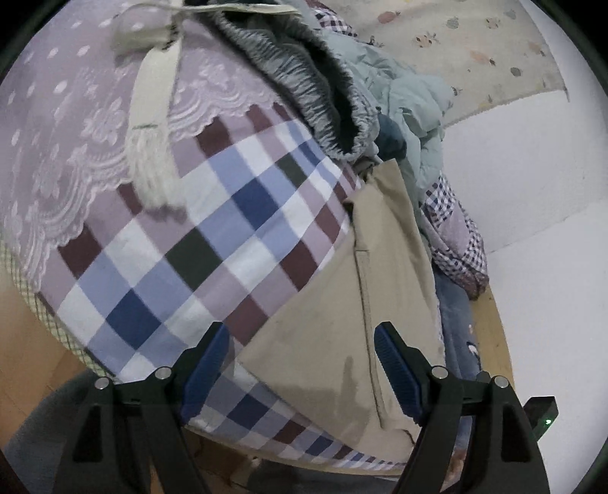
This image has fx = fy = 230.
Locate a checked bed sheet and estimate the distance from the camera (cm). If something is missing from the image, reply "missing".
<212, 243>, 12.0cm

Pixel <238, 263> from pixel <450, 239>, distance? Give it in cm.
116.2

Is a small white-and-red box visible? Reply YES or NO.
NO.

